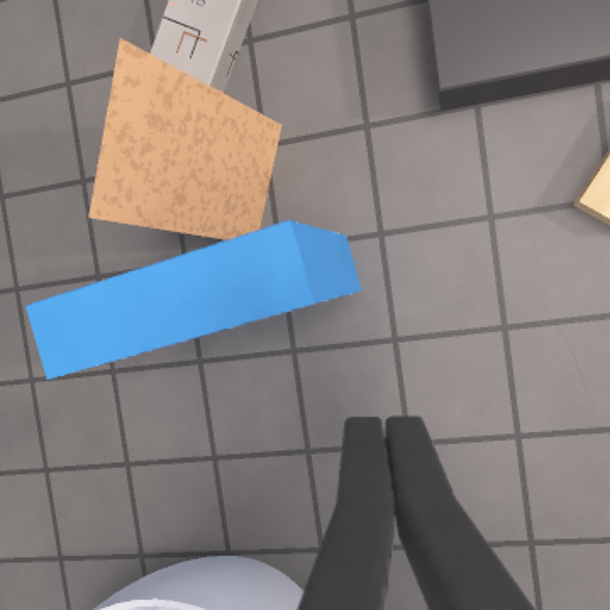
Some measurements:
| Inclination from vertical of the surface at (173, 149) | 15 deg |
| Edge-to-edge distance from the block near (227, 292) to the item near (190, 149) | 0.7 cm |
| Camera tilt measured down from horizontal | 74 deg |
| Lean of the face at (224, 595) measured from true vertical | 5 deg |
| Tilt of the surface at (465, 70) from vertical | 90 deg |
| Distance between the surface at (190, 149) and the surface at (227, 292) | 6.1 cm |
